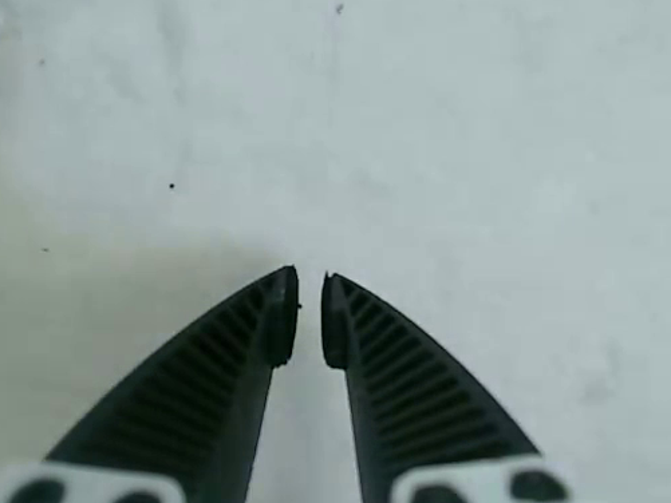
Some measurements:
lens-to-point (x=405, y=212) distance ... 149 mm
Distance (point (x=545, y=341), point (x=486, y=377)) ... 18 mm
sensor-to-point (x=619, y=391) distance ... 161 mm
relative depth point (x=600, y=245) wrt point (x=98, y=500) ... 82 mm
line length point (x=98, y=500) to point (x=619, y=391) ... 135 mm
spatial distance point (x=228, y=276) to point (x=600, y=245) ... 95 mm
